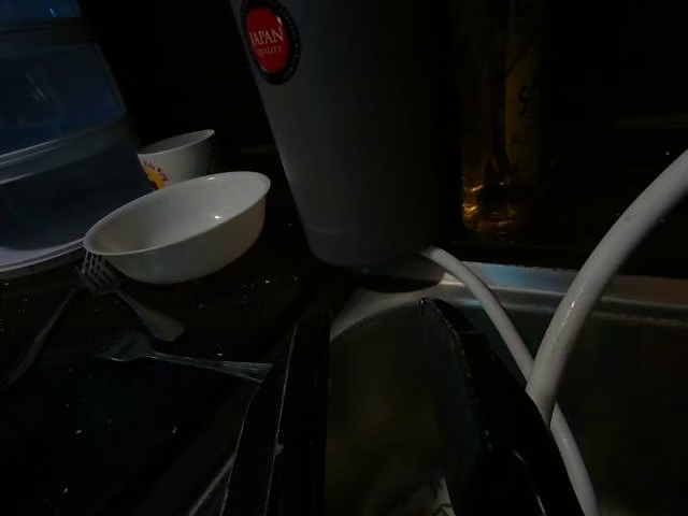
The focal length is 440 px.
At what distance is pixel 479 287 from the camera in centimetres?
29.6

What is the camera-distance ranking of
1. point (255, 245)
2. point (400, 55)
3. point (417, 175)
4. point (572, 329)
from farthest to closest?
point (255, 245) > point (417, 175) > point (400, 55) > point (572, 329)

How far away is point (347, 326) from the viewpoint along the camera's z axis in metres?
0.31

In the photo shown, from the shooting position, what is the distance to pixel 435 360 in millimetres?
95

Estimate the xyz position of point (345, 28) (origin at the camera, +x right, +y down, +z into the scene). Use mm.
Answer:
(1, -121, 237)

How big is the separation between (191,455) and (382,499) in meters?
0.20

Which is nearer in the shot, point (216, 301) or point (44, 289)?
point (216, 301)

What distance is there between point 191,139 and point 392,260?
0.977 ft

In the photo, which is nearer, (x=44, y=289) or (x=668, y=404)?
(x=668, y=404)

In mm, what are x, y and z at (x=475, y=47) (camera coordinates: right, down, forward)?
(80, -123, 263)

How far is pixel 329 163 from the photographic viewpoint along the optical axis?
281mm

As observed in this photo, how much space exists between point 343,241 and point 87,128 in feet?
1.07

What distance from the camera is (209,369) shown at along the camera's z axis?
0.811ft

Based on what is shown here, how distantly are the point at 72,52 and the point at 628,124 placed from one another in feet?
1.66

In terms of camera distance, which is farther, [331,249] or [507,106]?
[331,249]

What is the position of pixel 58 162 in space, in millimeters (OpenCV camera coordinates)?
(-276, -85, 420)

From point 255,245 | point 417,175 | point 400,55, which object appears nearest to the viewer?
point 400,55

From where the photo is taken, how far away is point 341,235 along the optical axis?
309 mm

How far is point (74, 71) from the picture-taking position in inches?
17.69

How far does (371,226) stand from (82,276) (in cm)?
27.6

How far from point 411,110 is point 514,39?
72 mm

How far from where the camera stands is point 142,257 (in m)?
0.31

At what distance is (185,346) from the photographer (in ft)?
0.88
